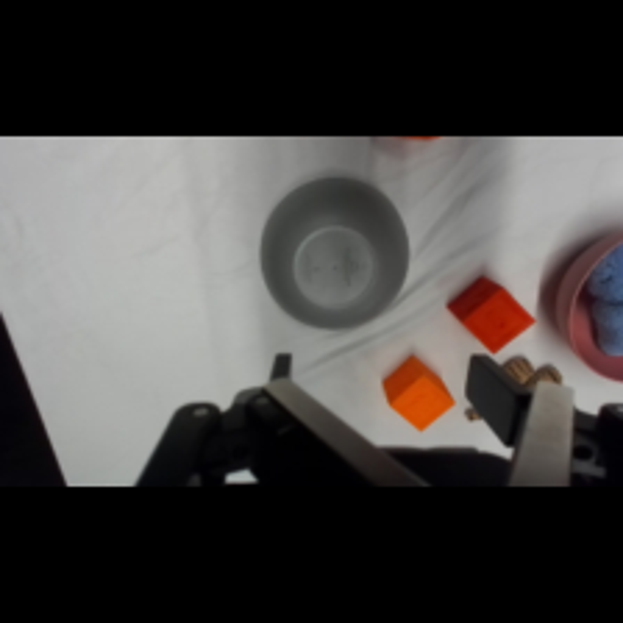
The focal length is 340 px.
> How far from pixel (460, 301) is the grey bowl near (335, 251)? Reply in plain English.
roughly 6.8 inches
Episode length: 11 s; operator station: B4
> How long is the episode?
The episode is 11 s long.
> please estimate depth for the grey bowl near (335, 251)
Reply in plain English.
The depth is 13.3 inches.
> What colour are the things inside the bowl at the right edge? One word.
Blue
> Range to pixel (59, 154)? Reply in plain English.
It's about 14.7 inches away.
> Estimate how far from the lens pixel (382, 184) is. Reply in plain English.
Approximately 14.8 inches.
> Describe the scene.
A robot gripper reaches in from the bottom of the view over a white, slightly wrinkled surface. An empty grey bowl sits near the middle, with an orange block and a red block to its lower right. At the right edge is a pinkish bowl holding something blue, and a small brown object is partly hidden by the gripper.
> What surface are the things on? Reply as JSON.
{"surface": "white, slightly wrinkled sheet or cloth"}
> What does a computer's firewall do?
It monitors network traffic and blocks connections that its rules don't allow.
